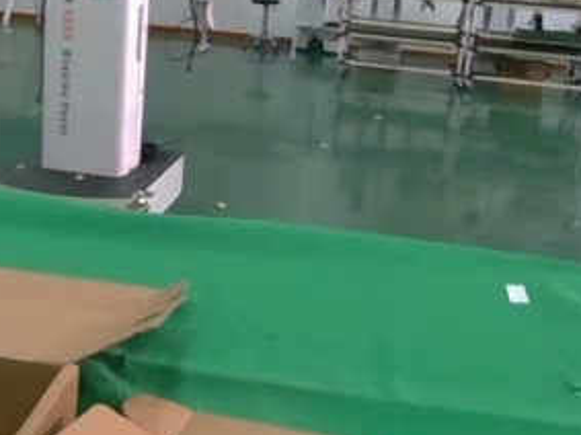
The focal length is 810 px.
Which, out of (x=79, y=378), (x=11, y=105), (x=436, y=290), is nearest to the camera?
(x=79, y=378)

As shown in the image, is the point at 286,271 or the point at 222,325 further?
the point at 286,271

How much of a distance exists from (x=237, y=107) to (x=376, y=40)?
5.780ft

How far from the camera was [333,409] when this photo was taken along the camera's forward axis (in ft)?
1.713

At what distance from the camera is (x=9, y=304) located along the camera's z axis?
591 millimetres

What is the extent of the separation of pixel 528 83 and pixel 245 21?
2.282 meters

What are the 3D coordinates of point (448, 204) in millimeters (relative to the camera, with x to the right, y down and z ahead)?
(690, -63, 3604)

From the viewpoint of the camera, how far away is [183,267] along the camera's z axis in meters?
0.716

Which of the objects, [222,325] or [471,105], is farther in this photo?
[471,105]

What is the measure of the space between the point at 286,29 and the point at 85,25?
4195 millimetres

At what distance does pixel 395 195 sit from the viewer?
11.948 feet

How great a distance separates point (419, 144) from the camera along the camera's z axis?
4443 millimetres

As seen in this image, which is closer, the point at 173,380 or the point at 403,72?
the point at 173,380

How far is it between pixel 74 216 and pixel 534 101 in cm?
539.1

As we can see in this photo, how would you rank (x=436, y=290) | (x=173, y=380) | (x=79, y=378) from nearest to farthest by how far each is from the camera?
(x=79, y=378), (x=173, y=380), (x=436, y=290)

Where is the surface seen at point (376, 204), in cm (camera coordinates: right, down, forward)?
(36.8, -6.2, 352.6)

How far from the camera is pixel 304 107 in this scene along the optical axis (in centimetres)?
502.1

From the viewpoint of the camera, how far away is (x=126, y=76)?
8.318 ft

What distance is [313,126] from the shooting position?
4623mm

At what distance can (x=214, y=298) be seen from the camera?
0.662 metres

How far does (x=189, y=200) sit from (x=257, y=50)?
3.466m

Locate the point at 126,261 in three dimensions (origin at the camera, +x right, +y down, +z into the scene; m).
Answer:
(-0.148, 0.039, 0.721)

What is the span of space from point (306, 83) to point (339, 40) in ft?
2.409
